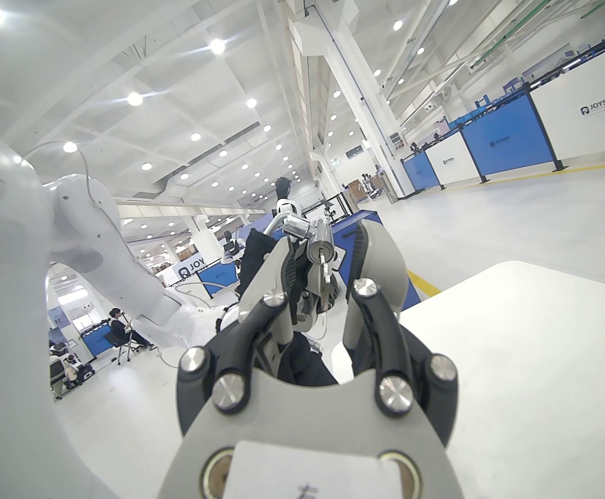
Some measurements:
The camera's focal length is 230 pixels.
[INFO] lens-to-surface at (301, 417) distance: 0.05 metres.
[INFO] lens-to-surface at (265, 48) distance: 3.79 metres.
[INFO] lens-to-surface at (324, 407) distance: 0.06 metres.
